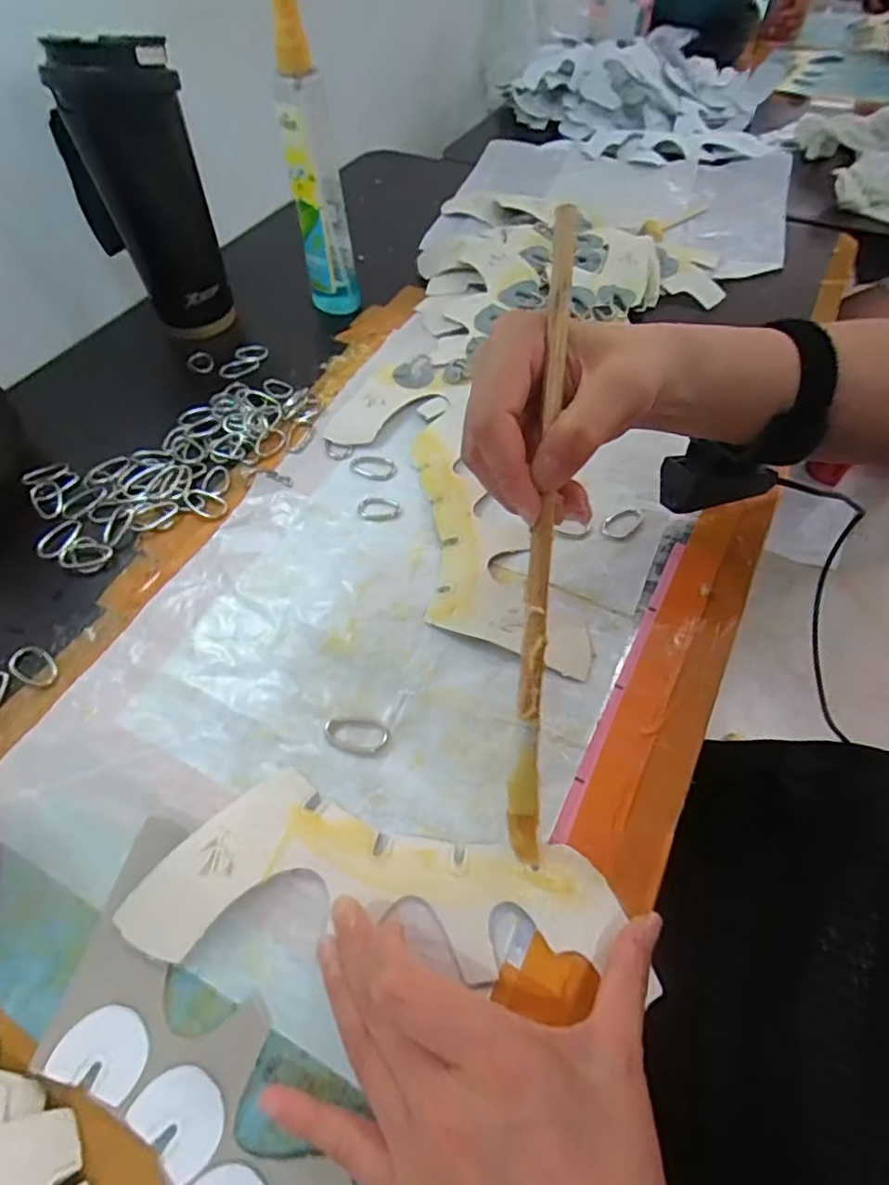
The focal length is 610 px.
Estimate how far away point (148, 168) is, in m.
0.45
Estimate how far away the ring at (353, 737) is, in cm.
32.0
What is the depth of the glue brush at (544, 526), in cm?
25.7
